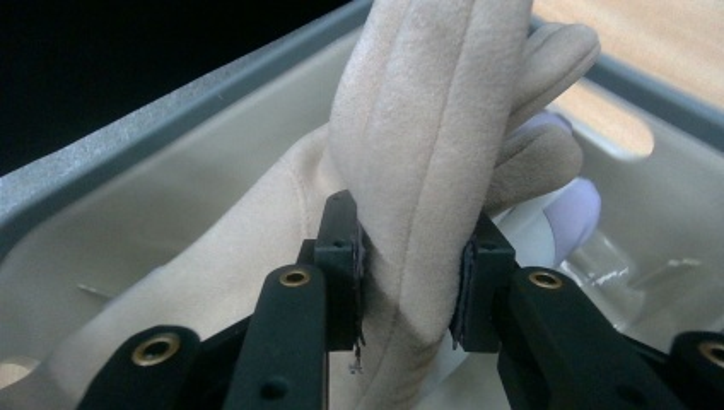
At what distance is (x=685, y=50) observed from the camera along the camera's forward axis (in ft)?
0.787

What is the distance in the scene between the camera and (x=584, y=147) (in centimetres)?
16.6

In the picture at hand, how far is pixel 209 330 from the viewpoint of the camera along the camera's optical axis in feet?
0.390

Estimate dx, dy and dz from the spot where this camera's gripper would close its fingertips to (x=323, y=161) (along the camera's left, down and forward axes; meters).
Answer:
(0.023, -0.023, 0.031)

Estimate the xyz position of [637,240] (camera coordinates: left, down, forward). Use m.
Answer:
(-0.125, 0.016, 0.167)

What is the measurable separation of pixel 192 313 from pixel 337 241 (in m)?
0.075

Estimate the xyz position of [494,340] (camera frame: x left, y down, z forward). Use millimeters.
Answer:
(-29, 30, 81)

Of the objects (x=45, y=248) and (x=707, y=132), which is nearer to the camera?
(x=707, y=132)

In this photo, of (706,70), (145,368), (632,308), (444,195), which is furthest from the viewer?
(706,70)

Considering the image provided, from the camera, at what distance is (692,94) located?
22.4 cm

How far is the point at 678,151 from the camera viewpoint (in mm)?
130

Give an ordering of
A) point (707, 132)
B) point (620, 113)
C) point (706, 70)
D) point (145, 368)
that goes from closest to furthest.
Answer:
point (145, 368) < point (707, 132) < point (620, 113) < point (706, 70)

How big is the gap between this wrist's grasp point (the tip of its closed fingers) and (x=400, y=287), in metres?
0.028

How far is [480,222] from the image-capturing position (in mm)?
88

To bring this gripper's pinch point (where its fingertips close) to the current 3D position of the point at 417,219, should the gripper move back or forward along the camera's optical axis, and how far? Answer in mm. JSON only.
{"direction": "back", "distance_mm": 31}

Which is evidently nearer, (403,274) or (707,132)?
(403,274)

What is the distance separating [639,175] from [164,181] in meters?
0.218

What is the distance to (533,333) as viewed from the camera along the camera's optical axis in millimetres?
61

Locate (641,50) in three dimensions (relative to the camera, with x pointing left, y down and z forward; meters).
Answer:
(-0.187, -0.103, 0.247)

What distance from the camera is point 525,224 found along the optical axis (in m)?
0.108

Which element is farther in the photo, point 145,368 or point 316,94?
point 316,94

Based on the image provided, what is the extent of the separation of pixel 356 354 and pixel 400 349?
11mm

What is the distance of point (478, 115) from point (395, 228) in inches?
1.17

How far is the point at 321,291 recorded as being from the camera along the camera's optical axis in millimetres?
69

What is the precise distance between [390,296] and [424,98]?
0.151ft

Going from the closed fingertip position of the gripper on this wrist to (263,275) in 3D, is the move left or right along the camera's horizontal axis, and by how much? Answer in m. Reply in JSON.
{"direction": "left", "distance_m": 0.042}

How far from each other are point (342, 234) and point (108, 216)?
0.158 m
